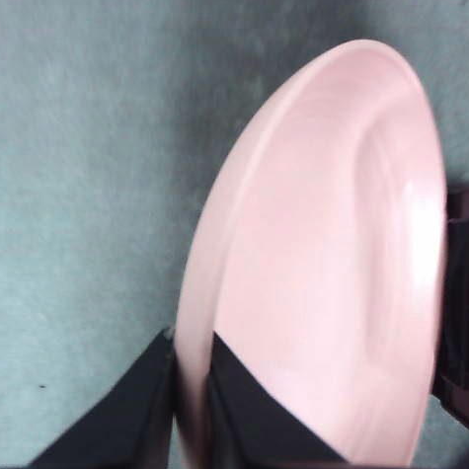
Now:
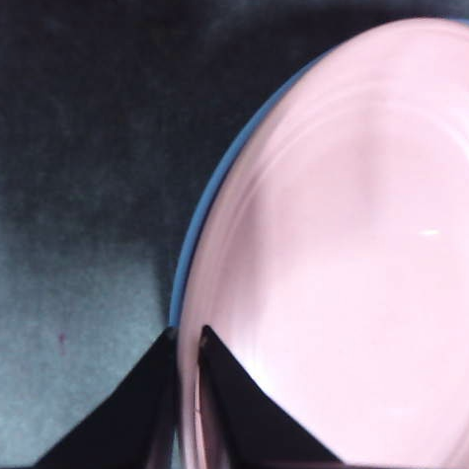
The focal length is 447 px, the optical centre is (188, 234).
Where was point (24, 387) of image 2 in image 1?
out of view
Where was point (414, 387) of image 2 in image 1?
out of view
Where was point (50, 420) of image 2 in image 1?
out of view
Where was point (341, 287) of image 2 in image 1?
out of view
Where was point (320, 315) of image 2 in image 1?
out of view
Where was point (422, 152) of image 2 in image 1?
out of view
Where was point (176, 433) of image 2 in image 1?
on the gripper
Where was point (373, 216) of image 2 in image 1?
out of view
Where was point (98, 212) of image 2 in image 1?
out of view
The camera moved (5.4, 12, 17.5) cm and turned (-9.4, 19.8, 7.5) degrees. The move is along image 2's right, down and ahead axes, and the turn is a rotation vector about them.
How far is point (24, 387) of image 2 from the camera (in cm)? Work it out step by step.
Same point in image 1: out of view, so can't triangulate
Estimated depth ≈ 15.0 cm
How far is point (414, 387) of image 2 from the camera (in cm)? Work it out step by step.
Same point in image 1: out of view, so can't triangulate
Estimated depth ≈ 19.0 cm
